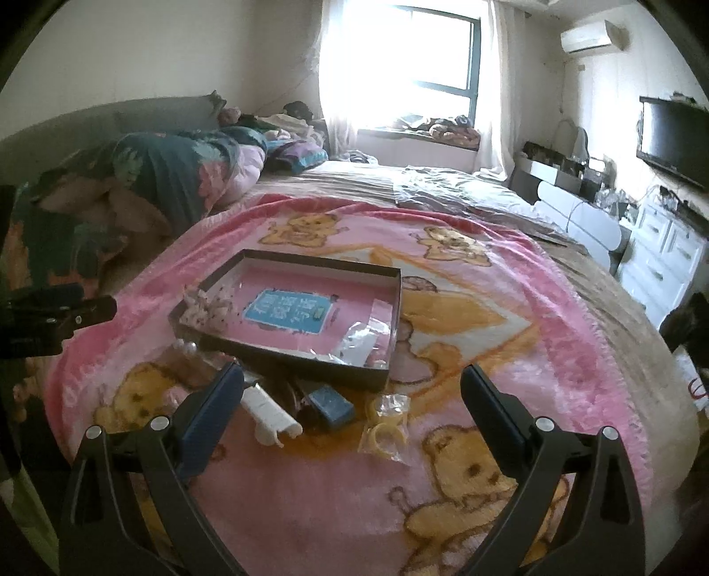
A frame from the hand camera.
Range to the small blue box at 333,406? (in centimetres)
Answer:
~24.6 cm
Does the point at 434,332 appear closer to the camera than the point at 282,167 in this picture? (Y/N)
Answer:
Y
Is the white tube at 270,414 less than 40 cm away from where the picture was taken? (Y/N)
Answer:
Y
